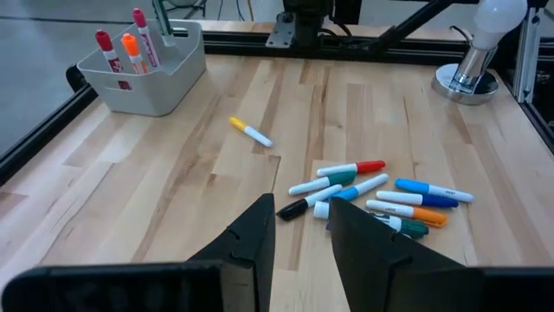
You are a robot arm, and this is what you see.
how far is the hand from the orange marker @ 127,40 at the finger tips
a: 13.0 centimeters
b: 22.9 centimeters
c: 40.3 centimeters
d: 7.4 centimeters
c
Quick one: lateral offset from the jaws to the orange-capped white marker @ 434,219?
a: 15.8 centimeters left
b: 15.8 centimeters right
b
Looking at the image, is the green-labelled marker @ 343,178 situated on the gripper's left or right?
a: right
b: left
a
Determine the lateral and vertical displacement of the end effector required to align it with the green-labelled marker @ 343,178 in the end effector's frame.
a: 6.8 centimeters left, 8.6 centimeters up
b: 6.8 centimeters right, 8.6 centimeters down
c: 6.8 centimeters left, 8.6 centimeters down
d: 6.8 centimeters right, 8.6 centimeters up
b
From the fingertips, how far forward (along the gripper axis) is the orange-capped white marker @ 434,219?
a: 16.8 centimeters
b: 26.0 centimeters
a
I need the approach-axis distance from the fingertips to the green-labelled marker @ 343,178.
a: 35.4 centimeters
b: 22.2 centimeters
b
